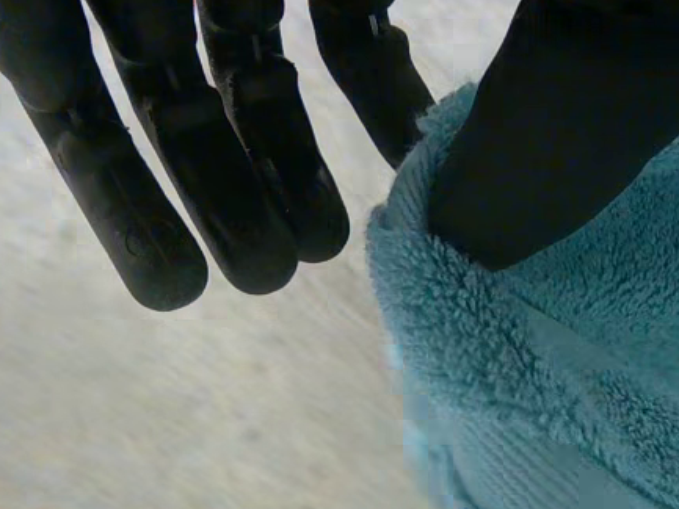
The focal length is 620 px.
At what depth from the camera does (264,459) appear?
41.1 cm

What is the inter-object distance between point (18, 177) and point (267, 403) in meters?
0.24

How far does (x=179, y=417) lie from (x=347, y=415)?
0.380ft

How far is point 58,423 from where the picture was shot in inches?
15.78

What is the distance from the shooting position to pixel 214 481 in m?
0.40

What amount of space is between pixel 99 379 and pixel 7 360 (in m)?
0.06

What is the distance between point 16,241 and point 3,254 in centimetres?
1.2

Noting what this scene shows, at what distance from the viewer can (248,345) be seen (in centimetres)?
43.2

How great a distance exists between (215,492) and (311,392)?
9.3cm

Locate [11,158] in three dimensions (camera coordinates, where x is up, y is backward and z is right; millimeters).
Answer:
(70, -450, -240)

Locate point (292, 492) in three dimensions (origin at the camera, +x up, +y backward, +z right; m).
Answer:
(-0.163, -0.408, -0.032)

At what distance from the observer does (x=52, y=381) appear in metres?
0.41

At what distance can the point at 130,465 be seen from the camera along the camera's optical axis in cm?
39.9

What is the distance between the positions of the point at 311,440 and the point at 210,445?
0.07m

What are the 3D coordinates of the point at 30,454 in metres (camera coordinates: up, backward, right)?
(-0.133, -0.393, -0.204)

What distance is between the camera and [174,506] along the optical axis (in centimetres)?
39.5

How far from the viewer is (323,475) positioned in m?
0.41

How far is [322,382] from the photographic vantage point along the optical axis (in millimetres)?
431
